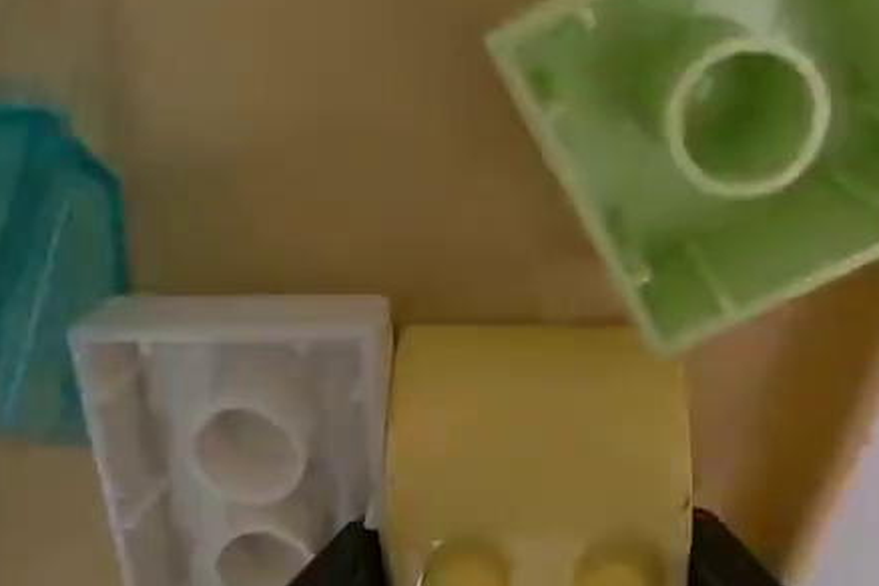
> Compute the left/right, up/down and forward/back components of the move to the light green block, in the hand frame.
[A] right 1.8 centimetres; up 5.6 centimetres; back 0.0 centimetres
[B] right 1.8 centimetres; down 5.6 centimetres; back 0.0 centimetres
[A]
